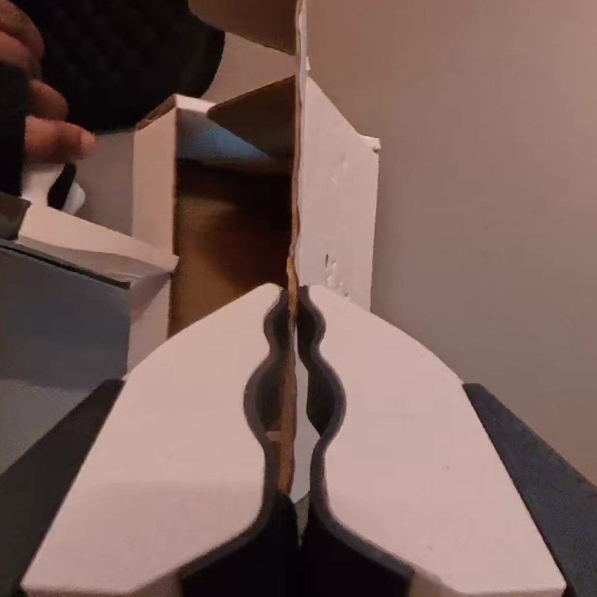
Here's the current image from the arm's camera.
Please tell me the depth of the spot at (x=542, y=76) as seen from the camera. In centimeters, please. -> The depth is 28.5 centimeters.
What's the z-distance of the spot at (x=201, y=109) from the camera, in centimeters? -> The depth is 21.3 centimeters.
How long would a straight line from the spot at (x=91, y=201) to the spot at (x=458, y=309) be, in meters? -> Close to 0.239 meters.
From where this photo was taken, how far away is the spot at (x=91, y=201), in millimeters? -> That's 369 millimeters.
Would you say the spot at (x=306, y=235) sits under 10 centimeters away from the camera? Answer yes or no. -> no
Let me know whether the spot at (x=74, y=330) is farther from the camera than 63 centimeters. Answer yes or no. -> no
